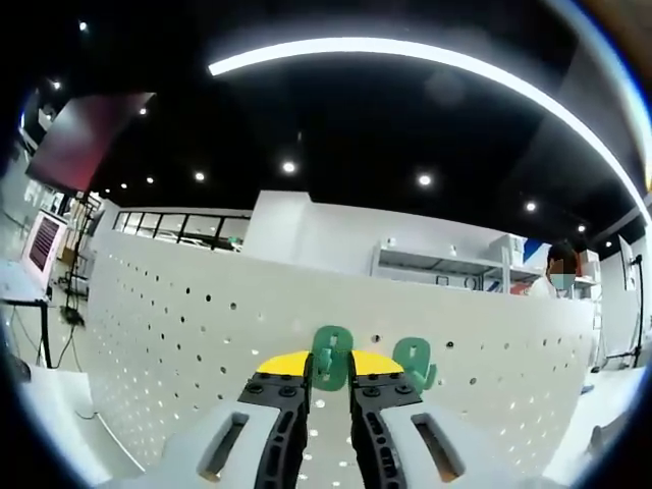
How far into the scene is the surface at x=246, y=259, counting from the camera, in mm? 154mm
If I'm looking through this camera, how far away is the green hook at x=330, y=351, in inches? 4.8in
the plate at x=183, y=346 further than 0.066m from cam yes
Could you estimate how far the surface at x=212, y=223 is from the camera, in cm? 368.8cm
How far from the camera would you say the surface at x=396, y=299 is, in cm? 13.1cm
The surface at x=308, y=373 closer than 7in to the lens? yes
